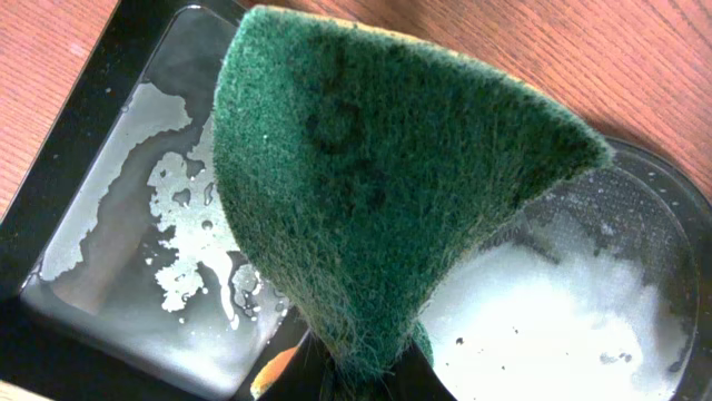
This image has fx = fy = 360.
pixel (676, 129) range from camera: 289 mm
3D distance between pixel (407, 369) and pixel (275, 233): 34 mm
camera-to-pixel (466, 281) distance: 290 mm
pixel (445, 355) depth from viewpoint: 301 mm
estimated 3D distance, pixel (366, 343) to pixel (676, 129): 350 mm
